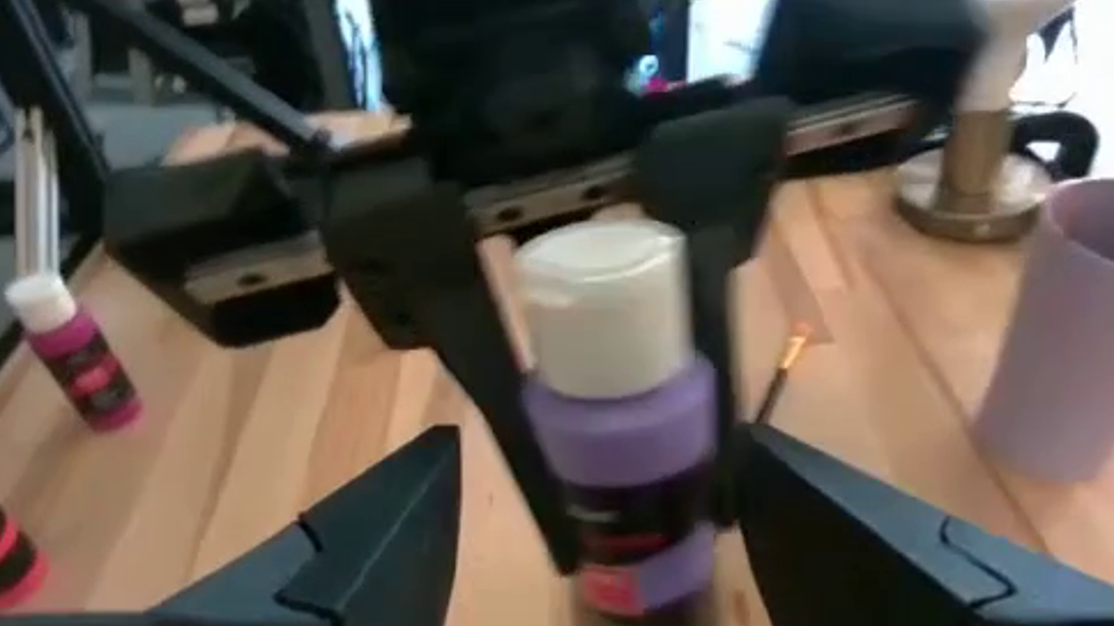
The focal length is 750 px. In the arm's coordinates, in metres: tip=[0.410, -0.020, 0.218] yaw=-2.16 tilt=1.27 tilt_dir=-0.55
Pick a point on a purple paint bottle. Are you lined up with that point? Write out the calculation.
Purple paint bottle: at (622, 479)
Spot straight below the gripper: (630, 599)
Error right in the image ~ 0.001 m
Error up in the image ~ 0.006 m
Image right, in the arm's axes = (cos(yaw), sin(yaw)) = (cos(-2.16), sin(-2.16)) = (-0.556, -0.831)
Image up, in the arm's axes = (-sin(yaw), cos(yaw)) = (0.831, -0.556)
Move = error right * image right + error up * image up = 0.001 * (-0.556, -0.831) + 0.006 * (0.831, -0.556) = (0.004, -0.004) m
Target = tip + move = (0.410, -0.020) + (0.004, -0.004) = (0.414, -0.024) m
Length of the move = sqrt(0.004**2 + (-0.004)**2) = 0.006 m
Lined up (within 0.02 m)? 0.006 < 0.02, so yes
